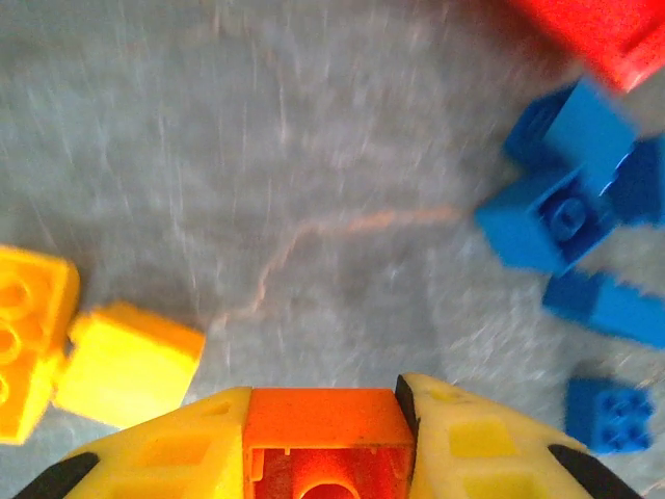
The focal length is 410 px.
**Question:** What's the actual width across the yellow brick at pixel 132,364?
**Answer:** 39 millimeters

